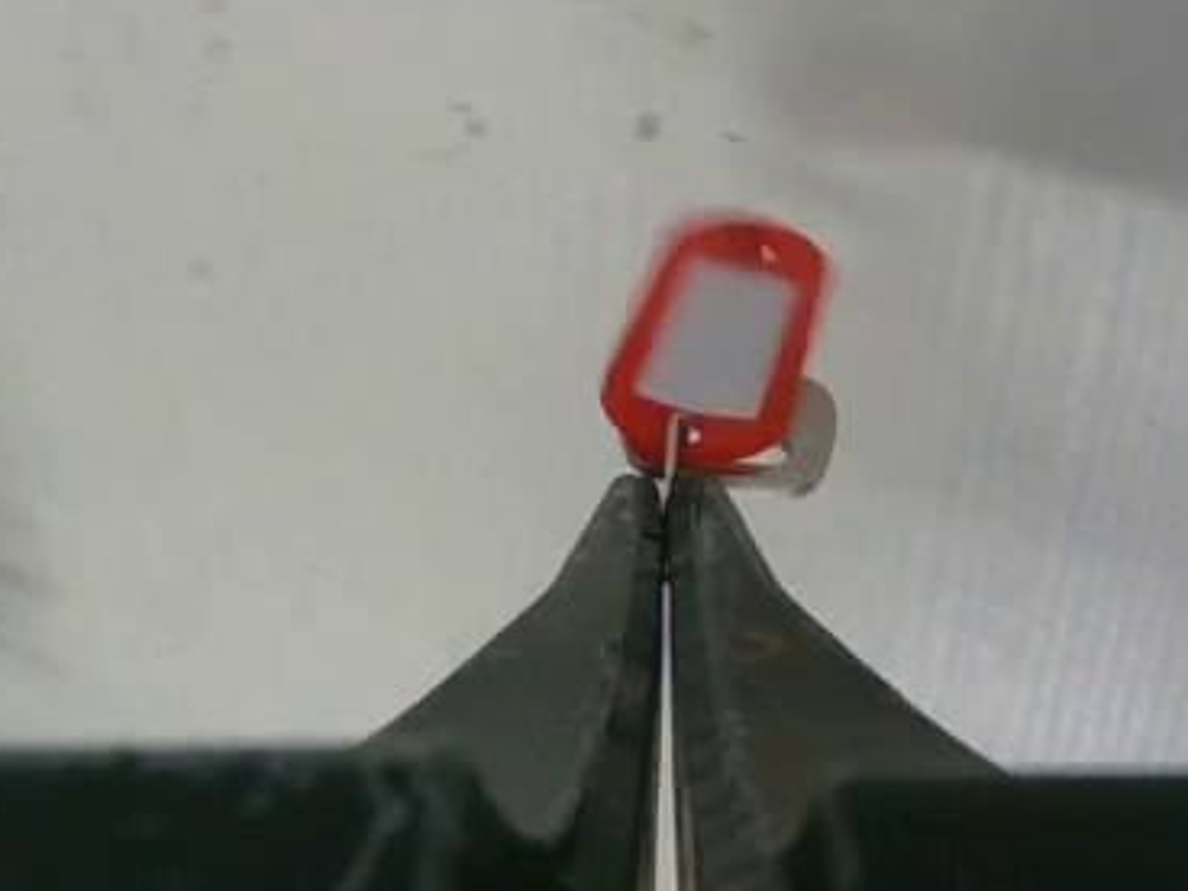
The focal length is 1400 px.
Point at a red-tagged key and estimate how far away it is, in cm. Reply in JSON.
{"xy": [711, 353], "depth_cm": 14.7}
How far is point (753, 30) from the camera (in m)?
0.194
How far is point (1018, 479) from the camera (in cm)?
20.6
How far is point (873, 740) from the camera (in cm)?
7.8
